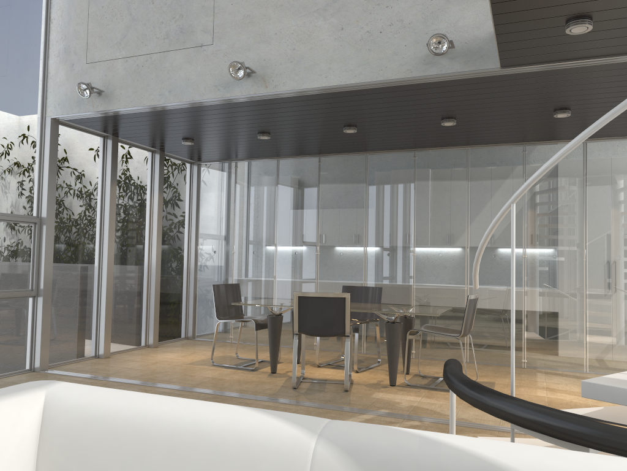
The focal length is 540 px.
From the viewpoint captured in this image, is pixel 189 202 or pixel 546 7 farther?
pixel 189 202

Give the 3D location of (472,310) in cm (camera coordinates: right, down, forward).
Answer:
(157, 74, 536)

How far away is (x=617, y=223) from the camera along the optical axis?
618 centimetres

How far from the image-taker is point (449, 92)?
15.4ft

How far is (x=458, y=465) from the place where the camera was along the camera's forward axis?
1435 millimetres

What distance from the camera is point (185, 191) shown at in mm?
8231

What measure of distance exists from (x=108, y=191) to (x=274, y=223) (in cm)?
232

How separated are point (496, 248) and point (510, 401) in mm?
4838

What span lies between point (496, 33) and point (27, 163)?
15.5ft

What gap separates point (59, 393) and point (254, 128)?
4.49 m

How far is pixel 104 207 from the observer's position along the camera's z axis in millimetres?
6630

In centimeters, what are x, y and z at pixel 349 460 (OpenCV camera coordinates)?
(10, 63, 152)

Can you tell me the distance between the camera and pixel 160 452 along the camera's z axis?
1730mm

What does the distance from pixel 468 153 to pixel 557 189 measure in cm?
113

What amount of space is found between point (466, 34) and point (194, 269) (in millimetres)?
5459

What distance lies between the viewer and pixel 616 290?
615 cm

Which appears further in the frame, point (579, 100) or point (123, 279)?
point (123, 279)

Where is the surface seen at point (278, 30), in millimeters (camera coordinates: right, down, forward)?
(-307, -1819, 4823)

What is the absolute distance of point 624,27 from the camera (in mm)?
3361

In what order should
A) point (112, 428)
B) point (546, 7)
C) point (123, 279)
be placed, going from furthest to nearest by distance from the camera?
point (123, 279), point (546, 7), point (112, 428)

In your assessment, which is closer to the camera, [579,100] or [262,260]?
[579,100]

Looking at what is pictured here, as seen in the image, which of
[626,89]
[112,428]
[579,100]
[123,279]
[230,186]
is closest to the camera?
[112,428]

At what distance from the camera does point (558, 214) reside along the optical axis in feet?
21.1
